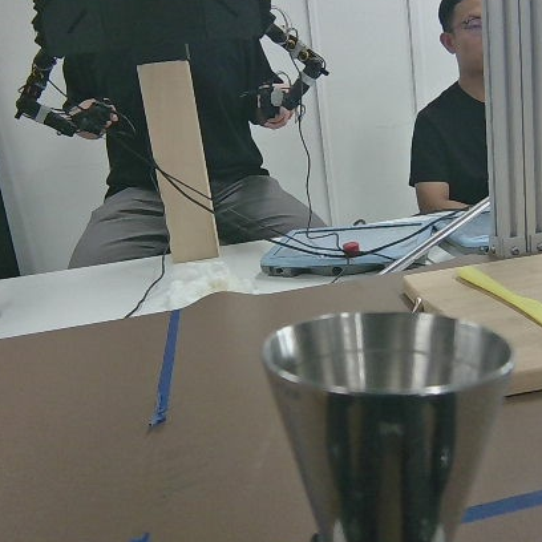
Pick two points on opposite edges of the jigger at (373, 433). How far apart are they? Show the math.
Physical span ≈ 4.0 cm
Opposite edges: (287, 433), (488, 433)
Apparent span = 488 - 287 = 201 px
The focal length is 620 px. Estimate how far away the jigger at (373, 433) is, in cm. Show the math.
Depth = focal length × physical span / apparent span = 620 × 4.0 / 201 = 12.3 cm
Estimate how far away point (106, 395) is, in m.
0.492
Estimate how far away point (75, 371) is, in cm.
54.2
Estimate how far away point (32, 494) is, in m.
0.373
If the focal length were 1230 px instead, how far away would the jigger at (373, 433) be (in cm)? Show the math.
Depth = focal length × physical span / apparent span = 1230 × 4.0 / 201 = 24.5 cm
